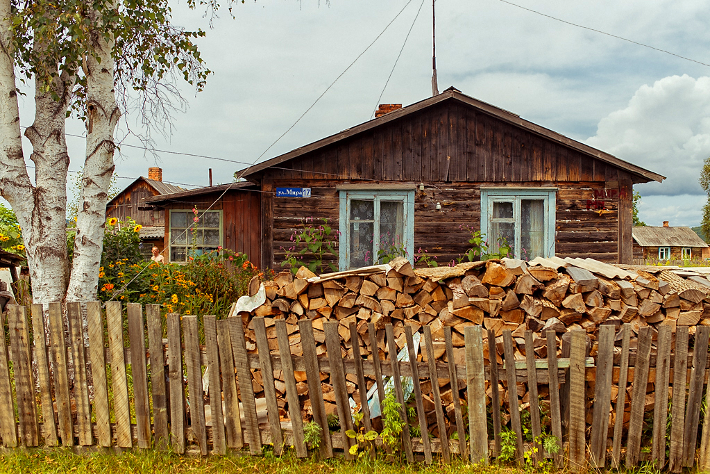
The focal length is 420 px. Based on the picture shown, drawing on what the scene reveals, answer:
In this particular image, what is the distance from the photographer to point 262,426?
345 cm

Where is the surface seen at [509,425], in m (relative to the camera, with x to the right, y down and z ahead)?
(1.29, 1.57, 3.53)

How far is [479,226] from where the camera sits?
9.09 m

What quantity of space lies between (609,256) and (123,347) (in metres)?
9.47

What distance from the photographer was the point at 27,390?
337cm

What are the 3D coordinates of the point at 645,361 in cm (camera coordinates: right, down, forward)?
(204, 87, 297)

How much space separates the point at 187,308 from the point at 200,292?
1.31ft

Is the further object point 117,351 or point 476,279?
point 476,279

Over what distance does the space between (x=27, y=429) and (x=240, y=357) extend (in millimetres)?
1922

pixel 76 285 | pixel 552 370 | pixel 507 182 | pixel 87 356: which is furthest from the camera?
pixel 507 182

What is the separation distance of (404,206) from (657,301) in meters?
5.53

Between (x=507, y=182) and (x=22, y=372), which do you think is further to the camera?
(x=507, y=182)

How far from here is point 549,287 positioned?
3927mm

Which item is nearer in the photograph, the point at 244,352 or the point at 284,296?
the point at 244,352

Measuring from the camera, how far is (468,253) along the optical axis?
8592 millimetres

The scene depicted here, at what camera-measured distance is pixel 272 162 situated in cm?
863

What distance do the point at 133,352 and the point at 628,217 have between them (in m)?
9.70

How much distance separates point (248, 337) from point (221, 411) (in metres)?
1.11

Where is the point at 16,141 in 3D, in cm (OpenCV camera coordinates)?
(-387, -109, 483)

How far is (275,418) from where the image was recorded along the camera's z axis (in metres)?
3.12

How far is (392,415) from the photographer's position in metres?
3.04

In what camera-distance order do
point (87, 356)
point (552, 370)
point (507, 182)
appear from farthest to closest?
point (507, 182)
point (87, 356)
point (552, 370)

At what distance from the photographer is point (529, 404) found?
9.84ft
